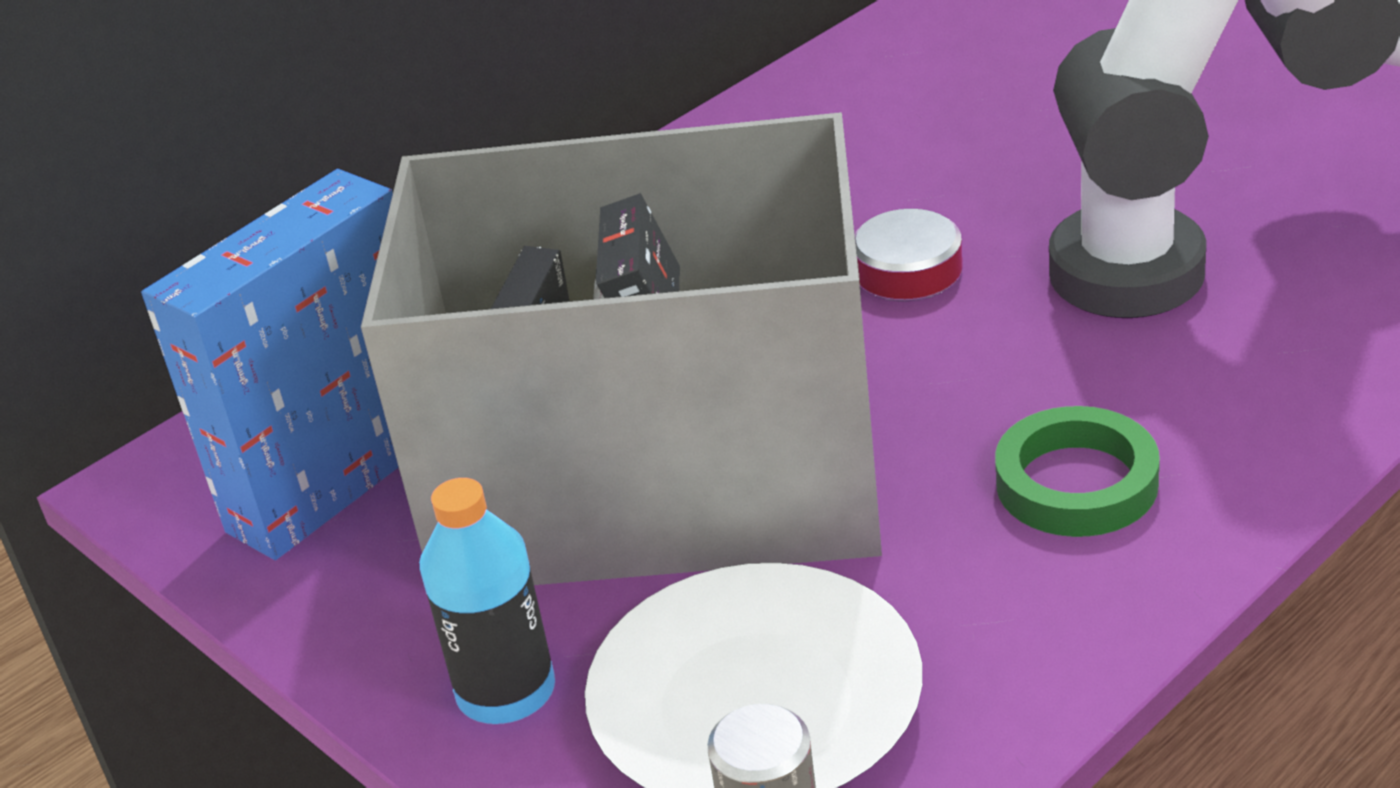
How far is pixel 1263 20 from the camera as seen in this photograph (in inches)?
58.22

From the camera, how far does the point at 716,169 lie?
136.0cm

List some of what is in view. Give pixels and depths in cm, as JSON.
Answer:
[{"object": "bottle", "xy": [485, 608], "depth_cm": 117.5}, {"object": "plate", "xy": [752, 658], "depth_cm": 124.6}]

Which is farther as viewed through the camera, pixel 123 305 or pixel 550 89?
pixel 550 89

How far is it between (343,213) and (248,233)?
6.4 centimetres

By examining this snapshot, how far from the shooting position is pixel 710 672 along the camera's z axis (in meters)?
1.241

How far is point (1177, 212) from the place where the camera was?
5.015ft

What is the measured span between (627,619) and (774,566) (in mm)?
101

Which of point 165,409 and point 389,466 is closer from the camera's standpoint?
point 389,466

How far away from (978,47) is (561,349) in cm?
77.6

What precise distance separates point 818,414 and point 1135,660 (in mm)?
244

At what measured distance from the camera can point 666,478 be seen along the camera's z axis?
4.179 feet

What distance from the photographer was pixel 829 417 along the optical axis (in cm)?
124.3

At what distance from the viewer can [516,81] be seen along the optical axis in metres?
1.758

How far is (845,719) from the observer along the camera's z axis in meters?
1.197

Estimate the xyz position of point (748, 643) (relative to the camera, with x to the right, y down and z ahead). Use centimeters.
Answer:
(3.1, 15.7, 125.7)

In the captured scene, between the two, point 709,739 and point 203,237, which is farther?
point 203,237

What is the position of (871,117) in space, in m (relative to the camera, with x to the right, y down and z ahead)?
(0.152, -0.244, 1.766)
